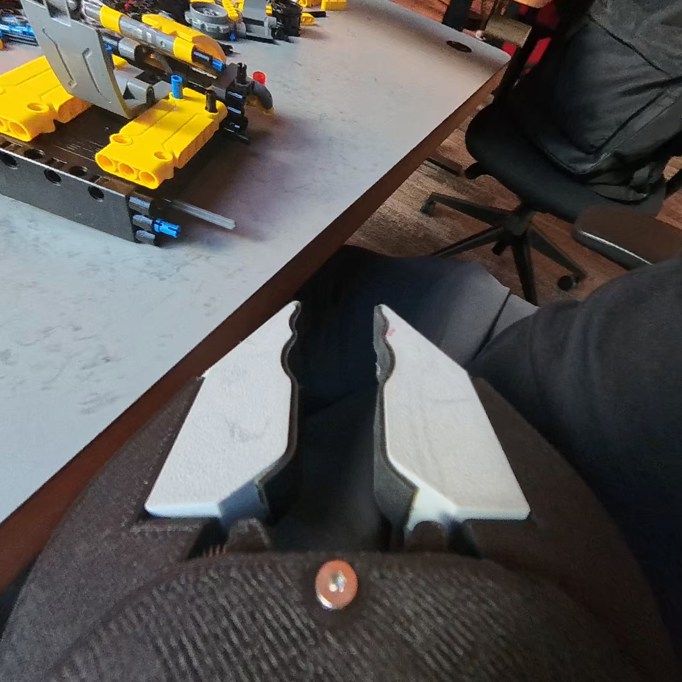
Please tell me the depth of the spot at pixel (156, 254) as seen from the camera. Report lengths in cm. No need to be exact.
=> about 15 centimetres
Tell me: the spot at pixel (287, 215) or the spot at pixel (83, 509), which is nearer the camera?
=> the spot at pixel (83, 509)
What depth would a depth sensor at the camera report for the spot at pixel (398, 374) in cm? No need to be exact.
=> about 9 centimetres
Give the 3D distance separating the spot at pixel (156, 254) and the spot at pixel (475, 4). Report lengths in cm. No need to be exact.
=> about 118 centimetres
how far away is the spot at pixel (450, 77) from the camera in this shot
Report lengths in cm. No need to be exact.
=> about 38 centimetres
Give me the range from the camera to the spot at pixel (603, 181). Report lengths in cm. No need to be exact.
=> about 83 centimetres
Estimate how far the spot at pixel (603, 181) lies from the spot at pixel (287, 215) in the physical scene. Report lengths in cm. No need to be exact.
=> about 97 centimetres
